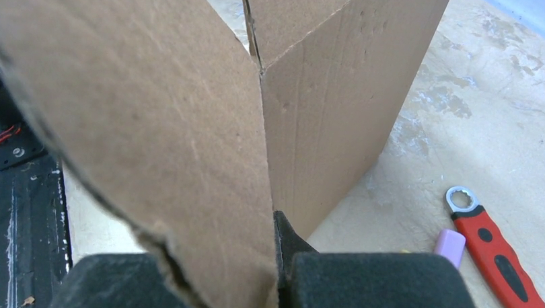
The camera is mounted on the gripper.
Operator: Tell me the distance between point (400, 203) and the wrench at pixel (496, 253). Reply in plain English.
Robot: Roughly 4 inches.
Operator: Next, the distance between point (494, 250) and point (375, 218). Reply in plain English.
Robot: Roughly 4 inches in a straight line.
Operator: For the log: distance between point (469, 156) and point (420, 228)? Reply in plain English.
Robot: I get 4 inches.
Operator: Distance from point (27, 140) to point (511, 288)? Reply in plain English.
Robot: Straight line: 25 inches.
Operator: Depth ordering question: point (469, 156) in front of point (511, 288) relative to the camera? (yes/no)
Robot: no
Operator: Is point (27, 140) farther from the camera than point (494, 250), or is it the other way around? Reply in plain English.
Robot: I'd go with point (27, 140).
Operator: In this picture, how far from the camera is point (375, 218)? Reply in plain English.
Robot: Its depth is about 13 inches.
